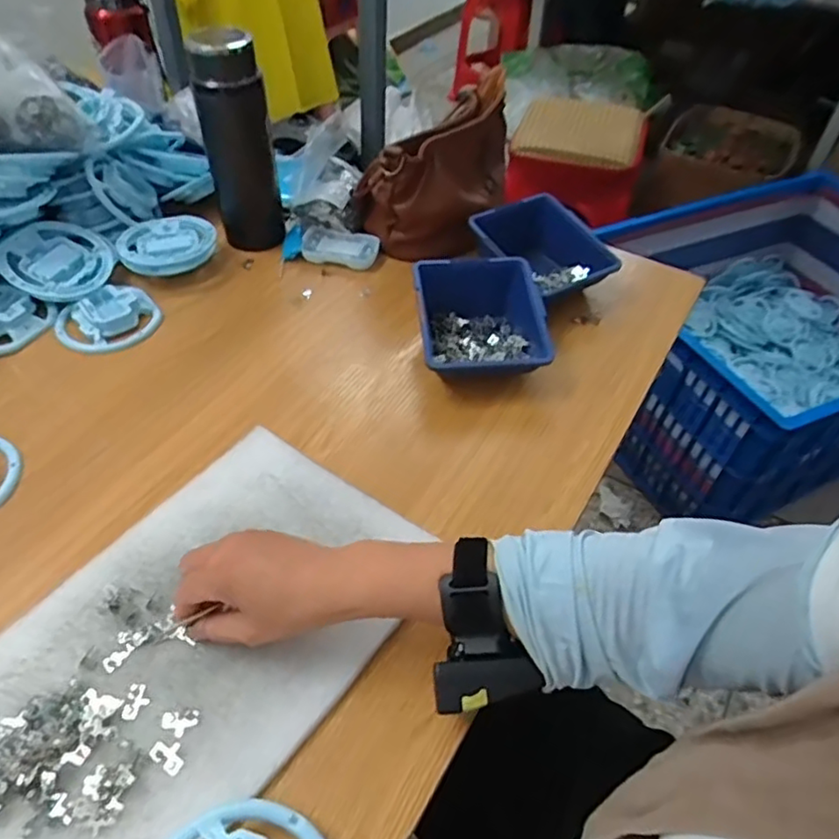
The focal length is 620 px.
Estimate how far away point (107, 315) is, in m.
0.64
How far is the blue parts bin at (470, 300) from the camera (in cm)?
62.9
